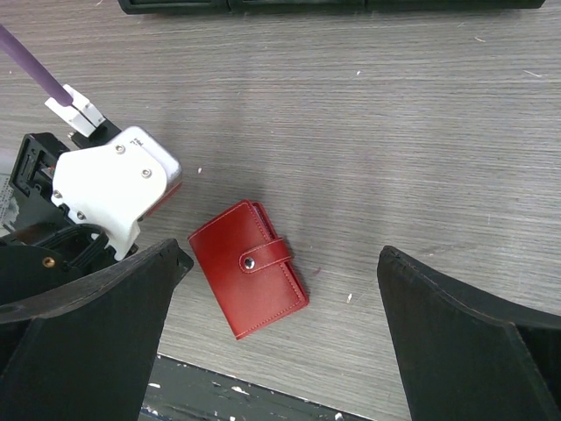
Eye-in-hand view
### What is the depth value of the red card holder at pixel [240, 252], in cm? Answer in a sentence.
The camera is separated from the red card holder at pixel [240, 252] by 30 cm.

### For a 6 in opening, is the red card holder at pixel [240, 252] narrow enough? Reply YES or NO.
YES

